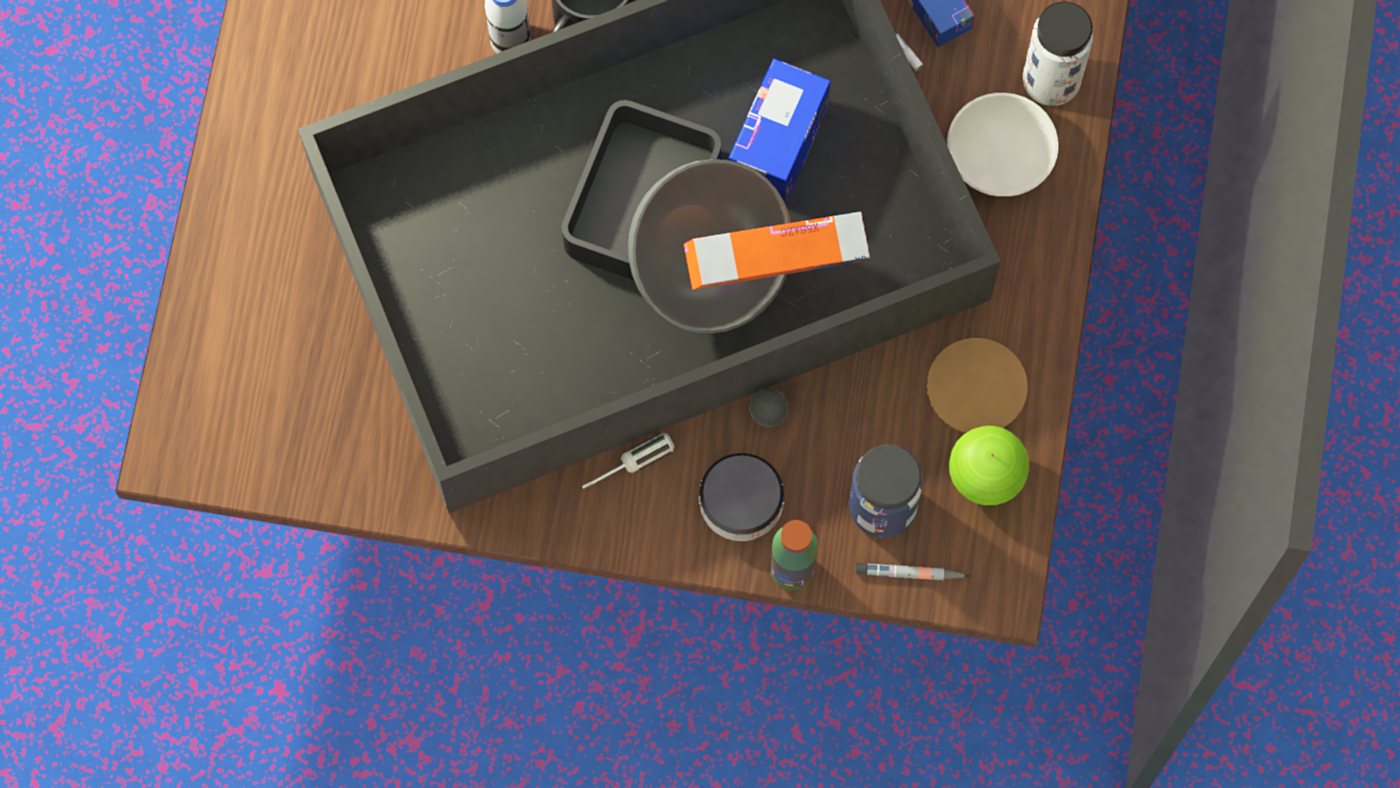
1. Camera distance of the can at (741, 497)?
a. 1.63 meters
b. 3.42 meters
b
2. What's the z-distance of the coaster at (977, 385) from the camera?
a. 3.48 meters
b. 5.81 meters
a
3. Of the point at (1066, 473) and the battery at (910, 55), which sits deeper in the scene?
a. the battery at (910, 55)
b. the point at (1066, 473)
b
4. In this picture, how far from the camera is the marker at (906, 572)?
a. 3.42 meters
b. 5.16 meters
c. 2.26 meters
a
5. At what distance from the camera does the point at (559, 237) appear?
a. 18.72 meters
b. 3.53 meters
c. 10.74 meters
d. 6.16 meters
b
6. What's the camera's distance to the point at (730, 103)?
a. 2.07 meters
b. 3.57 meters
b
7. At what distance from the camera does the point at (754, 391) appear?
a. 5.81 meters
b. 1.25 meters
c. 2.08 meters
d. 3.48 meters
d
